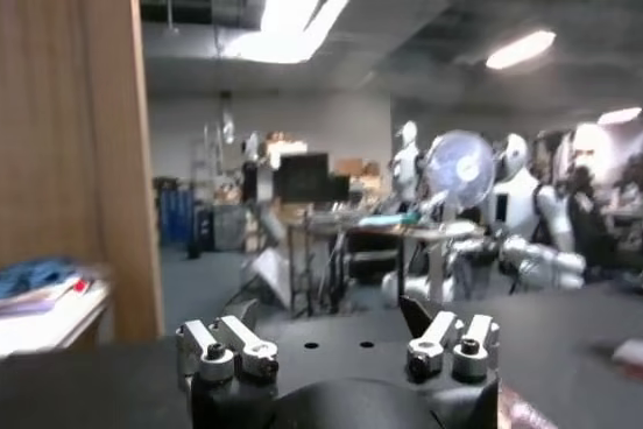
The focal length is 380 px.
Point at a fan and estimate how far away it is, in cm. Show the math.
Pixel: (459, 173)
Edge pixels: (460, 131), (460, 209)
Size in pixels = 209 - 131 = 78 px
True size: about 37.0 cm
Depth = focal length * true size / size in pixels = 380 * 37.0 / 78 = 180.3 cm
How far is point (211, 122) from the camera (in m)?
6.566
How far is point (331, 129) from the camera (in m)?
6.802
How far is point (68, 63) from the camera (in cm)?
118.9
